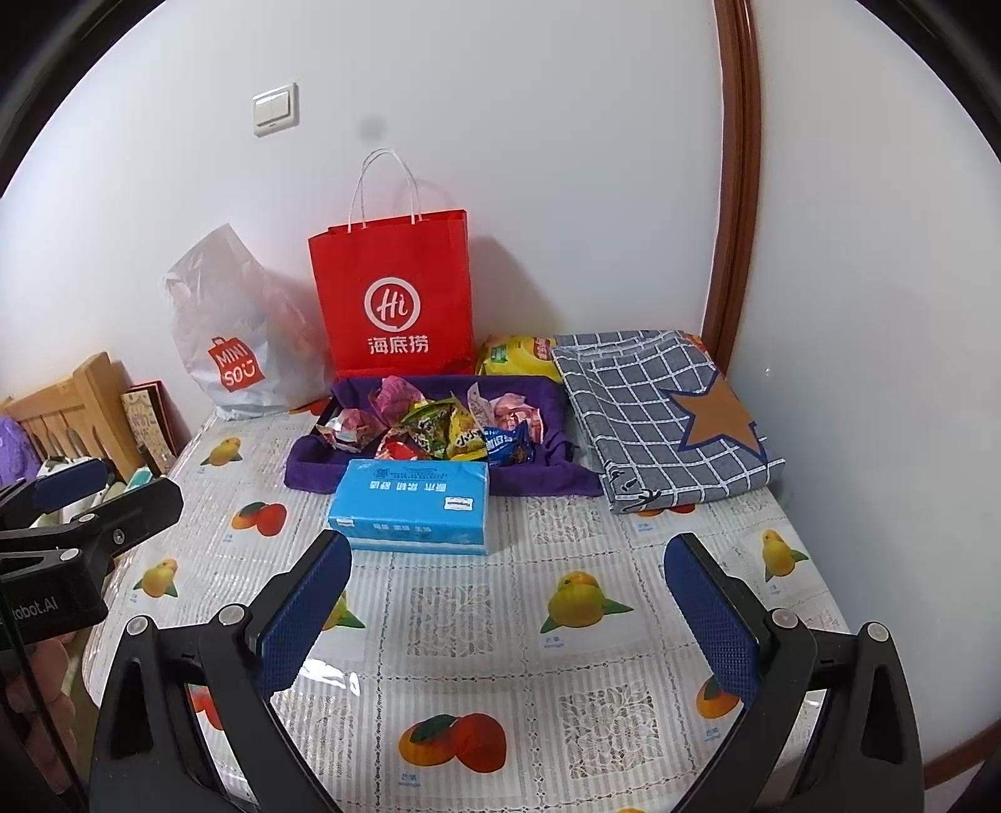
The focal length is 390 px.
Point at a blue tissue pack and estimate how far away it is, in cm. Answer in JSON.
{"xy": [405, 506], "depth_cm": 34.6}
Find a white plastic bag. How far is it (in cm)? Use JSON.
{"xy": [248, 345], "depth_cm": 47.4}
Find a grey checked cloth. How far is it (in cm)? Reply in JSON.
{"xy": [617, 376], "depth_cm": 57.9}
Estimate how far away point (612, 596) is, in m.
0.327
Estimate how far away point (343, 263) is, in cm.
46.9
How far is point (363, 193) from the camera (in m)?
0.513
